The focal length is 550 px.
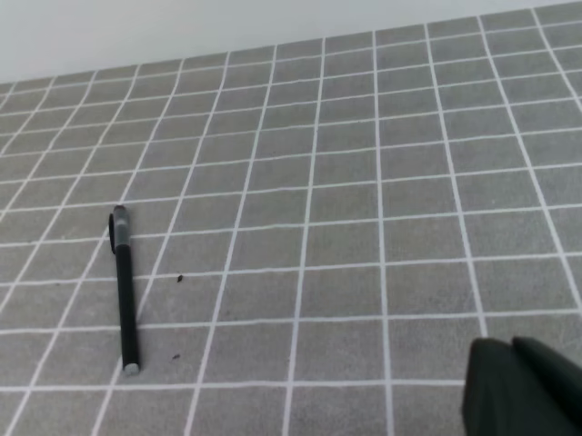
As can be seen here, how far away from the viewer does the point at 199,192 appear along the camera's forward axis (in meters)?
0.436

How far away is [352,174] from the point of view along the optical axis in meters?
0.413

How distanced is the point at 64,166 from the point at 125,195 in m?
0.088

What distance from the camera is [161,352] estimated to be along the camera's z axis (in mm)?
328

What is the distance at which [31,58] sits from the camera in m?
0.628

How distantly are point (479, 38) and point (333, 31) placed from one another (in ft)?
0.484

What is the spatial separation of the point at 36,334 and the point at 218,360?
13.0cm

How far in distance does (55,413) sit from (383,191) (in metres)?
0.251

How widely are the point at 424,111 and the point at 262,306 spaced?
0.225m

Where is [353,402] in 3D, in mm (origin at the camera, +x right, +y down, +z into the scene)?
(36, 85, 280)

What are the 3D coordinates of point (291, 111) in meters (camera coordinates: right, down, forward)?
(0.009, -0.110, 0.494)

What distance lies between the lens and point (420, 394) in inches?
10.88

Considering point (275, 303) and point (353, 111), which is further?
point (353, 111)

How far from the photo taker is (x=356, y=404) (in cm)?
27.9

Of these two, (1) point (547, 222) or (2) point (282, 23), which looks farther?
(2) point (282, 23)

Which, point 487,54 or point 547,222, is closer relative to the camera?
point 547,222

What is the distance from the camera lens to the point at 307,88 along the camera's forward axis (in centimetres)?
51.7

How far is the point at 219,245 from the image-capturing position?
0.386 meters

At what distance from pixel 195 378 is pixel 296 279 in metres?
0.087

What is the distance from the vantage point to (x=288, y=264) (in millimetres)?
360

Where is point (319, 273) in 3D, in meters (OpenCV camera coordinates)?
(0.024, 0.025, 0.349)
